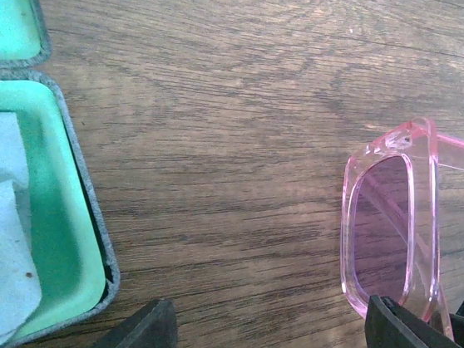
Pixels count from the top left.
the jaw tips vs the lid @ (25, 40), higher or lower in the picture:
lower
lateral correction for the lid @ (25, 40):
left
